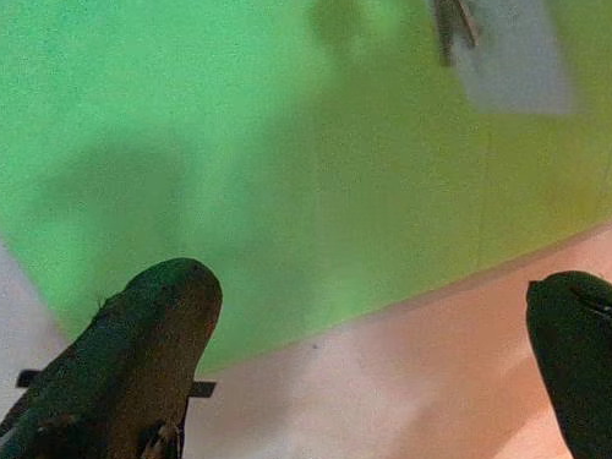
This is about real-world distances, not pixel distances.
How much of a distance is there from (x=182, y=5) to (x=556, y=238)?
0.341 metres

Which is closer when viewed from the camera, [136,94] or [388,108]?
[136,94]

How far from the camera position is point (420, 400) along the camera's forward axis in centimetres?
48.2

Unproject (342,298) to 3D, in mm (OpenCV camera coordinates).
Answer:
(26, 49, 353)

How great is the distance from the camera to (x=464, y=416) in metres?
0.538

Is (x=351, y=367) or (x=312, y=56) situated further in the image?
(x=351, y=367)

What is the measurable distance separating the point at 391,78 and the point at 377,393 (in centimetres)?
29.0

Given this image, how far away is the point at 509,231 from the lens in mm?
382

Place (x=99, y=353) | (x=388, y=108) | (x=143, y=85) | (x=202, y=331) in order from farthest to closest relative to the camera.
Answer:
(x=388, y=108) > (x=143, y=85) > (x=202, y=331) > (x=99, y=353)

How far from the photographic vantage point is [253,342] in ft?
1.130

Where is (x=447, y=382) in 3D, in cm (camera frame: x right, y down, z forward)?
(13.9, 15.1, 48.0)

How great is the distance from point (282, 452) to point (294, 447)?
1.2 centimetres

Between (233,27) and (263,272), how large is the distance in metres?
0.145

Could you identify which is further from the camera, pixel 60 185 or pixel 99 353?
pixel 60 185

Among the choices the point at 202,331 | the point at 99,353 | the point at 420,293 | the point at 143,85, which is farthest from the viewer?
the point at 420,293

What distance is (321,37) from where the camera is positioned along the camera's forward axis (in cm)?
24.4

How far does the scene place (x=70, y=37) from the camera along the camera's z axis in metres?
0.208

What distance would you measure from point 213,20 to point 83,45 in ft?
0.180

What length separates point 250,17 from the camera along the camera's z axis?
22.8cm

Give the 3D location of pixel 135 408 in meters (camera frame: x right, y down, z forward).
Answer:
(-0.023, 0.024, 0.066)

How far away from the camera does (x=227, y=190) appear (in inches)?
10.71

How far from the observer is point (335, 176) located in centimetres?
29.2
